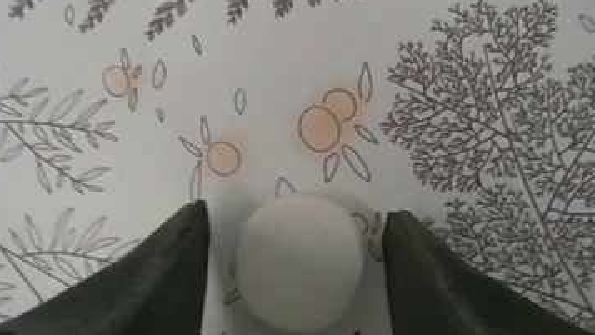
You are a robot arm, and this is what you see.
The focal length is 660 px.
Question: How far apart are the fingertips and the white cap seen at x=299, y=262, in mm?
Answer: 12

